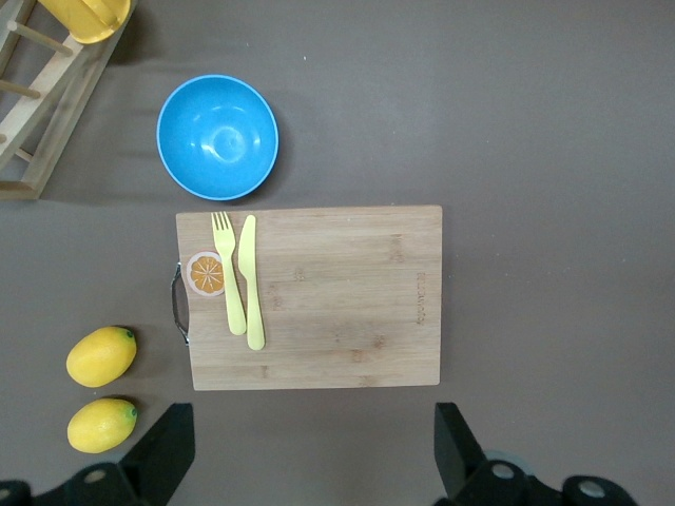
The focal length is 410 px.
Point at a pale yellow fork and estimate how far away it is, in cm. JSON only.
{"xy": [224, 232], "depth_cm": 50.4}
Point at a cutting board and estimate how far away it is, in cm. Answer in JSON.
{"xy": [350, 274], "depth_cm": 51.7}
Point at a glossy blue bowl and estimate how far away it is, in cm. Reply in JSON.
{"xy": [216, 125], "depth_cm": 48.2}
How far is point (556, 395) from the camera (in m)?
0.557
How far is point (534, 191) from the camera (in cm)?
51.1
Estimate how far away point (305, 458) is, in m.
0.574
